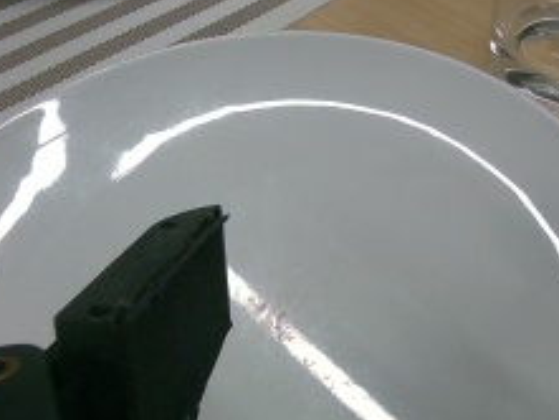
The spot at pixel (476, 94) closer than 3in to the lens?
no

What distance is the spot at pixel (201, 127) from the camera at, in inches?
It's about 7.6in away.

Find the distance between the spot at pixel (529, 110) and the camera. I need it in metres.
Close to 0.163m.

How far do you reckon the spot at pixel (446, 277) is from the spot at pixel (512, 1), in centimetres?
Roughly 10.4cm in a straight line.

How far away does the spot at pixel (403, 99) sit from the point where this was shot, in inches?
The depth is 7.3in.

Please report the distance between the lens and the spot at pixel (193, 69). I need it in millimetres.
The camera is 198mm from the spot at pixel (193, 69).

